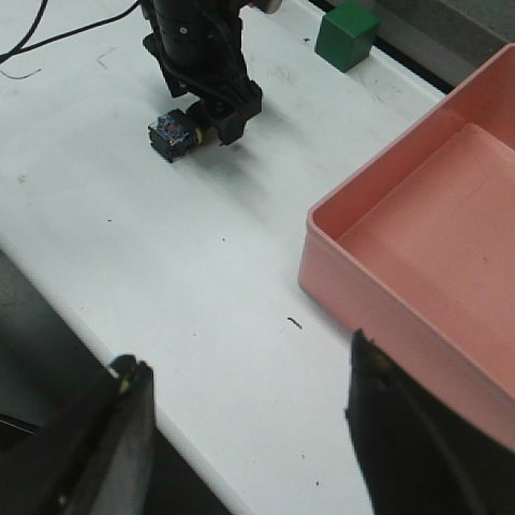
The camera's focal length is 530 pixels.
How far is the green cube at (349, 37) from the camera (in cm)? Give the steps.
Physical span ≈ 6.9 cm
Opposite edges: (321, 18), (370, 51)
Apparent span = √((370 − 321)² + (51 − 18)²) = 59 px
Depth = focal length × physical span / apparent span = 530 × 6.9 / 59 = 62.0 cm
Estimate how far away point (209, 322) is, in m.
0.448
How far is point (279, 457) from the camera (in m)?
0.398
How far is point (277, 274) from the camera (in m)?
0.478
